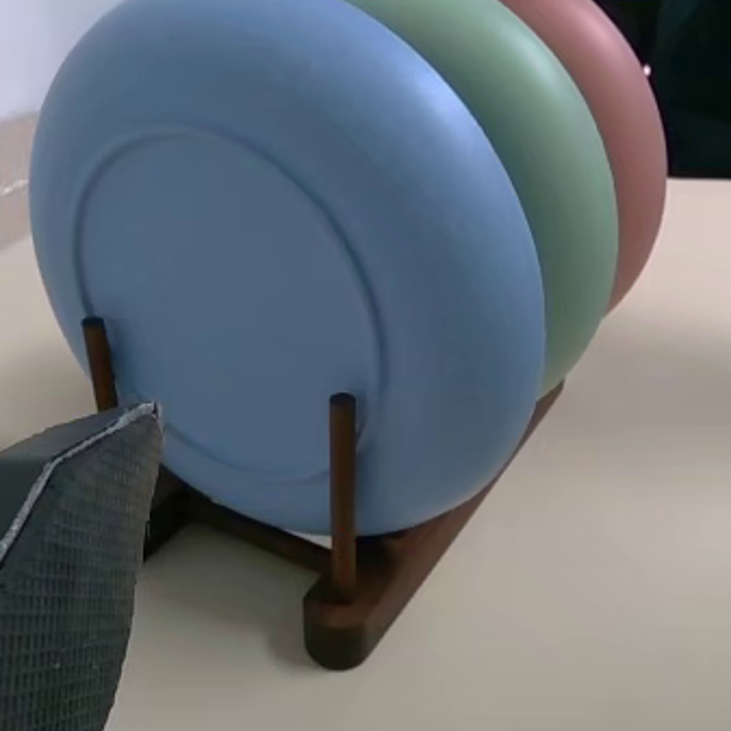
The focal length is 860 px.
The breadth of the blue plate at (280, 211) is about 17 cm.
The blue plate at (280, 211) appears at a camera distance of 22 cm.
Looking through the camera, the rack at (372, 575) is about 29 cm away.
